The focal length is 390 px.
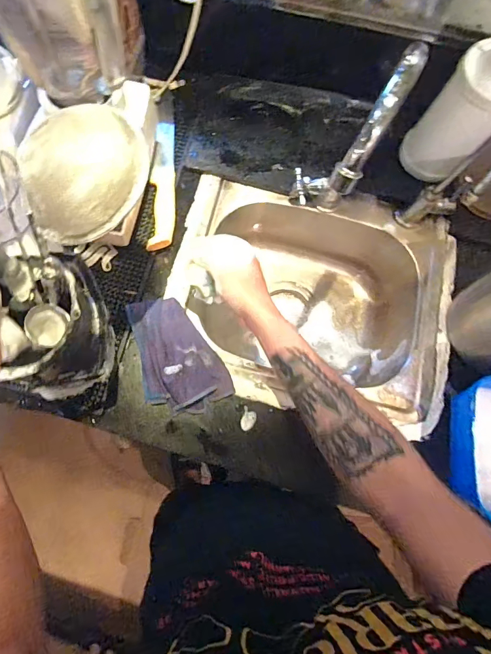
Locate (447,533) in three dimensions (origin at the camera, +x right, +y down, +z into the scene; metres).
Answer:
(0.161, 0.169, 0.364)

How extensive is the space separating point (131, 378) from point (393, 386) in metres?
0.36

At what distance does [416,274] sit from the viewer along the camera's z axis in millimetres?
640

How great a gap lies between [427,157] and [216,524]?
24.26 inches

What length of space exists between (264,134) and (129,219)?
28.8 centimetres

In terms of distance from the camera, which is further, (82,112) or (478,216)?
(478,216)

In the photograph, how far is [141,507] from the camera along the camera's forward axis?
136.6 cm

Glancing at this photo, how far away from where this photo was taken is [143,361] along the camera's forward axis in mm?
527

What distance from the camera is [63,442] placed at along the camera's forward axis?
1304mm

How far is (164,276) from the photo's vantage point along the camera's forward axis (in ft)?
1.87

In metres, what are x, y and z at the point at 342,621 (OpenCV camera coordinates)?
(0.059, 0.187, 0.276)

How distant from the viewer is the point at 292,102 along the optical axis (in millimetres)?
662

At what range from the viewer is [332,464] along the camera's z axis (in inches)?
17.83

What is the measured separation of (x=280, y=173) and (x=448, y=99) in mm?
234

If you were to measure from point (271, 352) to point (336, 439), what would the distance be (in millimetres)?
114

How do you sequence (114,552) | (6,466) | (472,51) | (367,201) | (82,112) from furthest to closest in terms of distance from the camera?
(114,552)
(6,466)
(367,201)
(472,51)
(82,112)

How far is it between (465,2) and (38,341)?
0.76m

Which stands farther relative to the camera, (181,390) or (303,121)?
(303,121)

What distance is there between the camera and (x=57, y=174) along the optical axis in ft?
0.95

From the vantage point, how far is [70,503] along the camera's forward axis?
130.4 cm

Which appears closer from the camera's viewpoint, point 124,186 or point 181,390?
point 124,186

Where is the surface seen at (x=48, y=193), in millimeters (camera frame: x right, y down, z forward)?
(-162, -110, 294)

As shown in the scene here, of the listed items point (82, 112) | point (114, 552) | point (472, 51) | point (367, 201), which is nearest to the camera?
point (82, 112)
